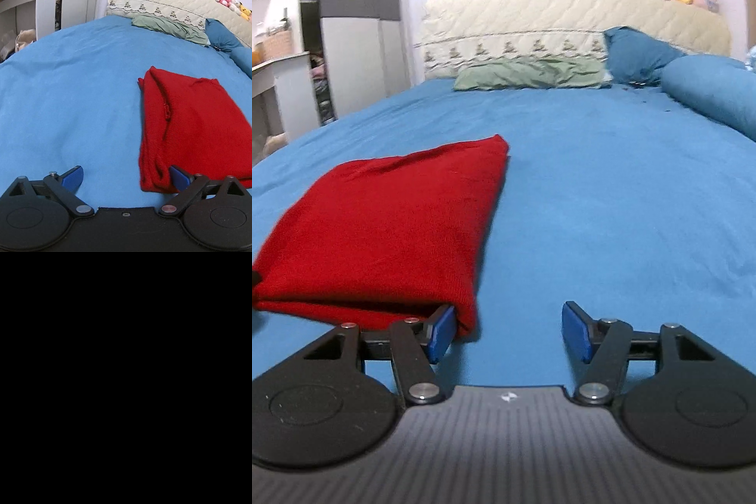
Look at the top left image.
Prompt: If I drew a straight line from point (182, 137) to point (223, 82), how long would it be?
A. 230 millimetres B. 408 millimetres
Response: B

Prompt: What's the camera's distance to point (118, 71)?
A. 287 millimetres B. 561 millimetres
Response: A

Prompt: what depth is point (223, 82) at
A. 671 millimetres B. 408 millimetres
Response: B

